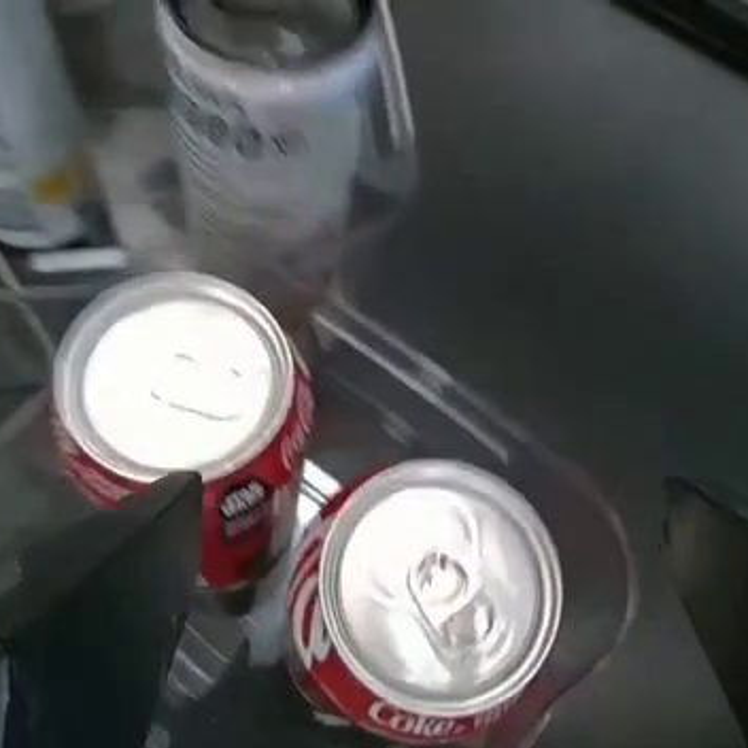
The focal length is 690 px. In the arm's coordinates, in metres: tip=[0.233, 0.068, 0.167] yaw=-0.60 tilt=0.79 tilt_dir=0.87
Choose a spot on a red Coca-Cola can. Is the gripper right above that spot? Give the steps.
Red Coca-Cola can: at (428, 572)
Going straight down, the gripper lands at: (386, 563)
Error right in the picture ≈ 0.010 m
Error up in the picture ≈ -0.002 m
Picture right, in the arm's axes = (cos(yaw), sin(yaw)) = (cos(-0.60), sin(-0.60)) = (0.825, -0.565)
Picture up, in the arm's axes = (-sin(yaw), cos(yaw)) = (0.565, 0.825)
Move = error right × picture right + error up × picture up = 0.010 × (0.825, -0.565) + (-0.002) × (0.565, 0.825) = (0.007, -0.007) m
Goal = tip + move = (0.233, 0.068) + (0.007, -0.007) = (0.240, 0.061) m
Distance to move = √(0.007² + (-0.007)²) = 0.010 m
Lined up (within 0.02 m)? 0.010 < 0.02, so yes
